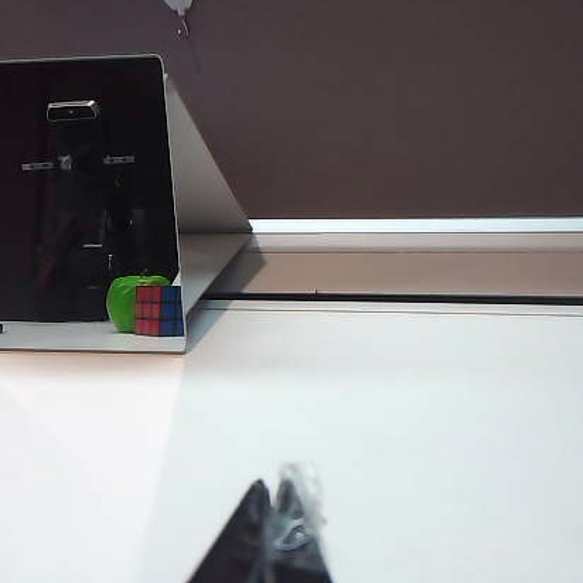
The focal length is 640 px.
the green apple at (122, 292) lateral offset	0.17 m left
the green apple at (122, 292) camera depth	0.51 m
